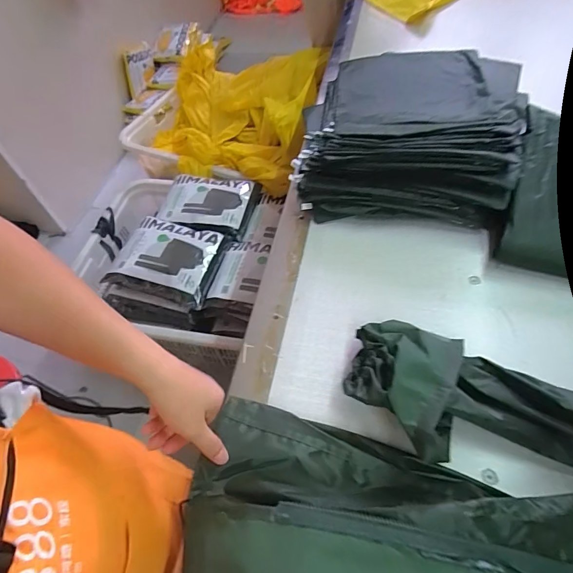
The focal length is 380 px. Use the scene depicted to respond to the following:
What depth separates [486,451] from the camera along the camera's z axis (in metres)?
0.396

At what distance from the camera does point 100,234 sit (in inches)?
47.98

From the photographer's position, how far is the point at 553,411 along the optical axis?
1.211 ft

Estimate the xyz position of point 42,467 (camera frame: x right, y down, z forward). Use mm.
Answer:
(-195, 144, 307)

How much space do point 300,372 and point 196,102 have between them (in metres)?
1.540

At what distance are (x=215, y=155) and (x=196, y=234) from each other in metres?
0.406

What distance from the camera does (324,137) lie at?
612mm

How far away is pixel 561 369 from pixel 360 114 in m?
0.514

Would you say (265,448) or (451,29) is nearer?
(265,448)

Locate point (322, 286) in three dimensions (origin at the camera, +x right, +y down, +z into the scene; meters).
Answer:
(0.050, 0.000, 0.532)

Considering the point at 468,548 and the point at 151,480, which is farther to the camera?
the point at 151,480

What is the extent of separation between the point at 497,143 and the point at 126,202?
118.5cm

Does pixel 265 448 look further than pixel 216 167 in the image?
No

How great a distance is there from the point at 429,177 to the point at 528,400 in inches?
12.61

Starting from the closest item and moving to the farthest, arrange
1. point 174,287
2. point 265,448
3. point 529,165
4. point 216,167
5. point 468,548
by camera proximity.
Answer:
point 468,548 < point 265,448 < point 529,165 < point 174,287 < point 216,167

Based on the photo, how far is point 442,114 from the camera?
0.665 metres

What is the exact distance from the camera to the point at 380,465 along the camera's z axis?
38.6 cm

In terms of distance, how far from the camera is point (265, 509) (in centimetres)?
34.7

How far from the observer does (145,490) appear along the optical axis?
0.404 metres

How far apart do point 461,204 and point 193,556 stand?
53.0cm

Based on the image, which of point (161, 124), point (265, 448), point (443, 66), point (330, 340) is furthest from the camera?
point (161, 124)

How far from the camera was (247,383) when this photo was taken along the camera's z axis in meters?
0.447

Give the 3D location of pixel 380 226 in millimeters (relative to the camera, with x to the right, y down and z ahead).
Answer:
(141, -89, 575)
